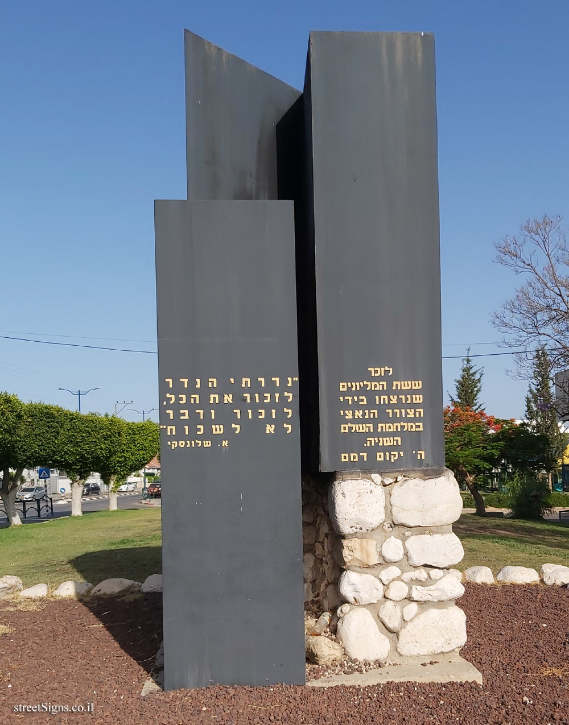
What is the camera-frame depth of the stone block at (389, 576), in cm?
527.0
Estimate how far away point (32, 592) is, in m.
8.23
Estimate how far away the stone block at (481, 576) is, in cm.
810.9
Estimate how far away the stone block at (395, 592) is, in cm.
525.0
